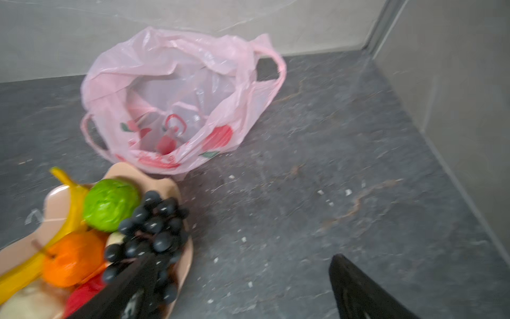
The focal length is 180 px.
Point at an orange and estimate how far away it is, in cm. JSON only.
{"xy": [75, 258], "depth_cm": 20.0}
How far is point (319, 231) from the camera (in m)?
0.285
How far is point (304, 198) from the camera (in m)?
0.311
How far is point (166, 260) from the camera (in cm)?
19.7
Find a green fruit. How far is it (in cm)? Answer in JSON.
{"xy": [112, 200], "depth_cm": 23.9}
